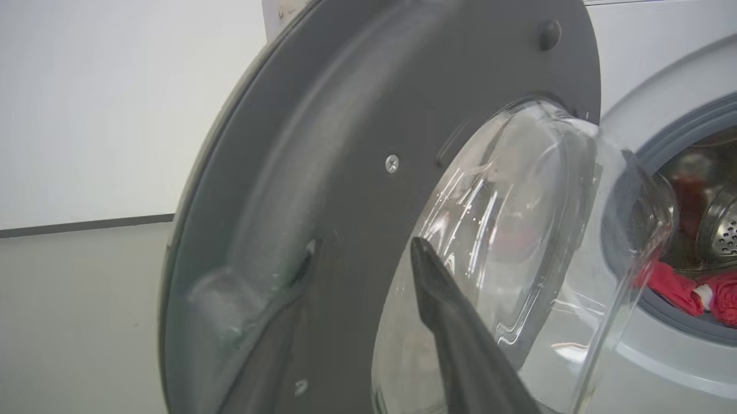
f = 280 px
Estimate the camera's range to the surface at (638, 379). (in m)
Maybe 0.413 meters.
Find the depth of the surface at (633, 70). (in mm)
I'd say 306 millimeters.
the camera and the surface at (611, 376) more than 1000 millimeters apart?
no
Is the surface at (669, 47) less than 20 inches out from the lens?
yes
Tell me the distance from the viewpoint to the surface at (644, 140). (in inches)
It's 13.2 inches away.
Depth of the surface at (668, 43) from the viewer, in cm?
The depth is 28.1 centimeters.
